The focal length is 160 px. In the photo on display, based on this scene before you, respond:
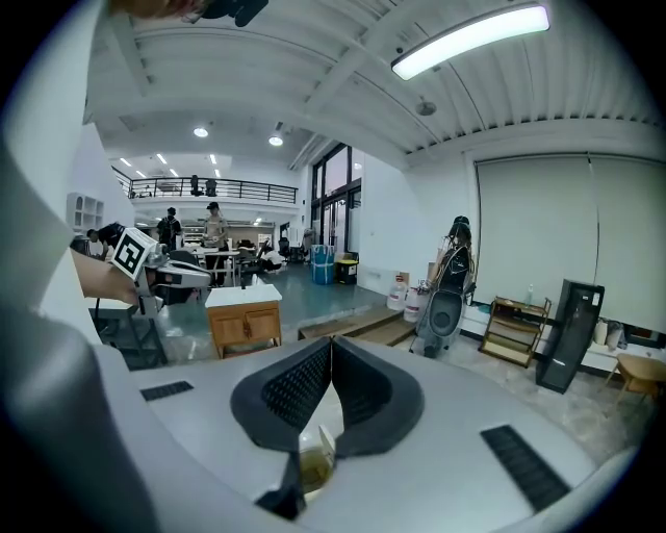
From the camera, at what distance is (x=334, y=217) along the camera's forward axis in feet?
17.96

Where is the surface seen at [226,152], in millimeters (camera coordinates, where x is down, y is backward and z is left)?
(-4956, -5391, 4823)

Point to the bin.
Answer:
(311,457)

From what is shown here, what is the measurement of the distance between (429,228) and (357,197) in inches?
108.34

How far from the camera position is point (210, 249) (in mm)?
2318

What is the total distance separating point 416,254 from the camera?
2.59m

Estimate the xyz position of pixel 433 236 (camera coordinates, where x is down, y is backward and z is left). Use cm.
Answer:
(-44.2, -233.4, -160.4)

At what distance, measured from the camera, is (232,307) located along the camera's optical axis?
1.08 meters

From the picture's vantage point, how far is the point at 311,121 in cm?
148.4

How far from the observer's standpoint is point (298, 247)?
7196 millimetres

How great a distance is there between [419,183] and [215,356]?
385.7 cm

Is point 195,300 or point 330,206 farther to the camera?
point 330,206

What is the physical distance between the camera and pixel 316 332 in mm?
1777

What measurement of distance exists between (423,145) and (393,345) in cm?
313.2

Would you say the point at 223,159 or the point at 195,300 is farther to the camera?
the point at 223,159

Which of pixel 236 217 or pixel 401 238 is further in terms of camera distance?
pixel 236 217

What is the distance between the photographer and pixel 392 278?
2.81 m

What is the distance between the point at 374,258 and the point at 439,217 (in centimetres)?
160.6
